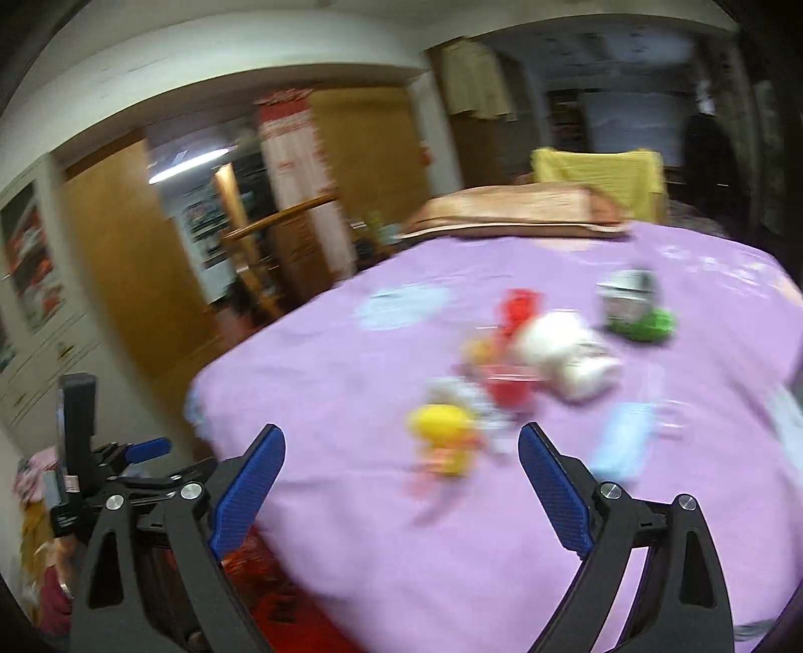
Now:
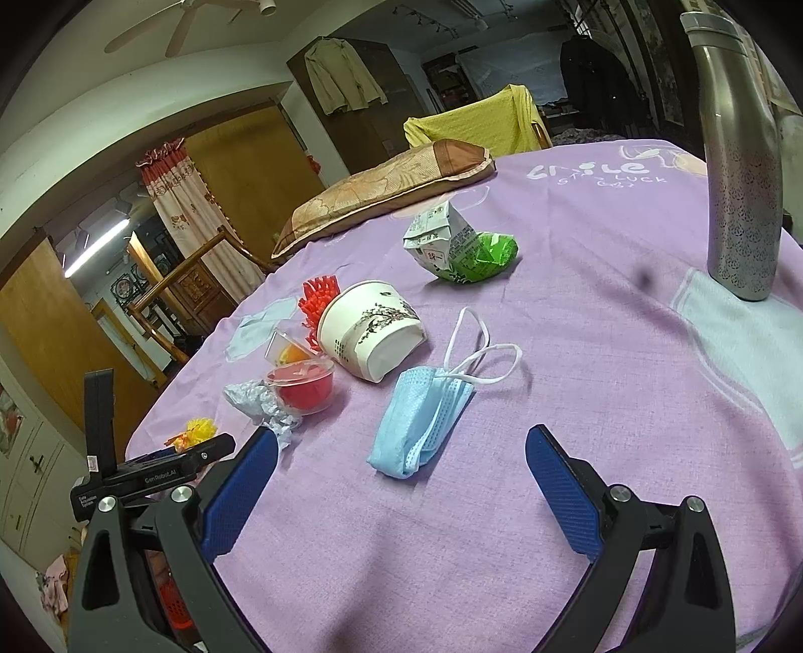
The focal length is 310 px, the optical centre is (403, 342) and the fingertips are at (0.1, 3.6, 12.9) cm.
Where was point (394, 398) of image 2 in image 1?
[615, 421]
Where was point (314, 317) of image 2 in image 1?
[515, 325]
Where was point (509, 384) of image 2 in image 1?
[680, 431]
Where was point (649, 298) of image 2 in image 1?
[757, 396]
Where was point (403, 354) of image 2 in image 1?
[599, 385]
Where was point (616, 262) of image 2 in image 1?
[737, 361]
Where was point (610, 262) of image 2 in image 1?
[736, 360]
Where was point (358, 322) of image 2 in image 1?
[570, 346]
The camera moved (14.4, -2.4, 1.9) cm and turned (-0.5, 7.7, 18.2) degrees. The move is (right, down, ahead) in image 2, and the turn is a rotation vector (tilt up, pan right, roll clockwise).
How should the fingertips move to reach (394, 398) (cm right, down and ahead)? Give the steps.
Same point in image 1: (615, 421)
Lens distortion: too large to triangulate
Depth ≈ 17.2 cm
Right of the camera = (x - centre x) × depth / focal length = (394 - 403) × 17.2 / 310 = -0.5 cm
Down from the camera = (y - centre y) × depth / focal length = (398 - 342) × 17.2 / 310 = 3.1 cm
From the fingertips = (right, down, depth) - fingertips = (-0.5, 3.1, 17.2) - (0.1, 3.6, 12.9) = (-0.6, -0.5, 4.3) cm
Between the fingers? no
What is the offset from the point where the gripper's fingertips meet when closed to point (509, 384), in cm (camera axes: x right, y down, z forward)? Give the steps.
Same point in image 1: (680, 431)
Lens distortion: too large to triangulate
Depth ≈ 18.0 cm
Right of the camera ≈ 6.5 cm
Down from the camera ≈ 2.5 cm
From the fingertips = (right, down, depth) - fingertips = (6.5, 2.5, 18.0) - (0.1, 3.6, 12.9) = (6.4, -1.1, 5.1) cm
Between the fingers? no
